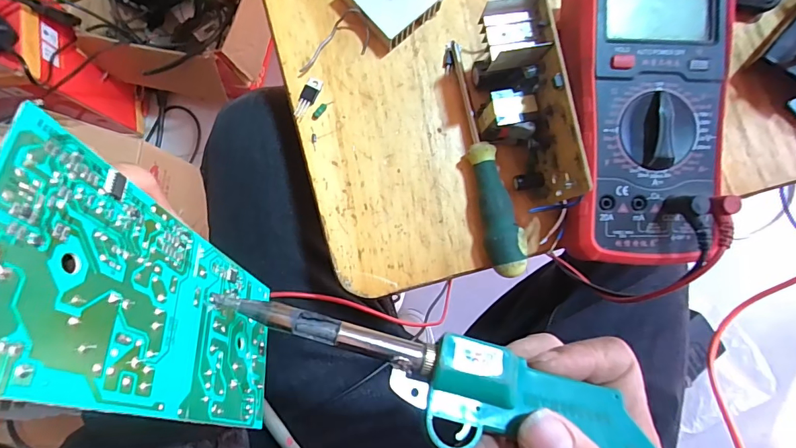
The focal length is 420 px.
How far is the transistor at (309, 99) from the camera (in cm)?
27.9
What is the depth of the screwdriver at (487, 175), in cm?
26.8
